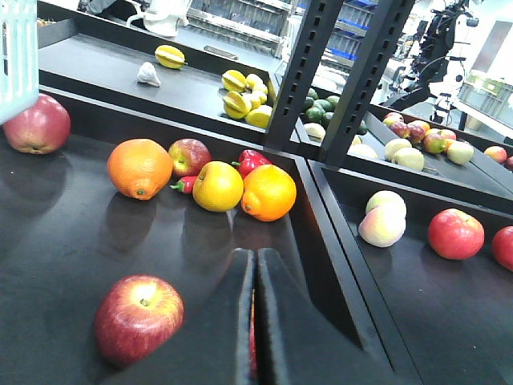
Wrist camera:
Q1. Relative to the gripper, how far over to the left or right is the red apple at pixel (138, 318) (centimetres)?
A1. left by 9.9 centimetres

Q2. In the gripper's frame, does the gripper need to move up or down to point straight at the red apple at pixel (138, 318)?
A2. down

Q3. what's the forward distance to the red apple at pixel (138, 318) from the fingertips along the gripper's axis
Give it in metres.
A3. 0.175 metres

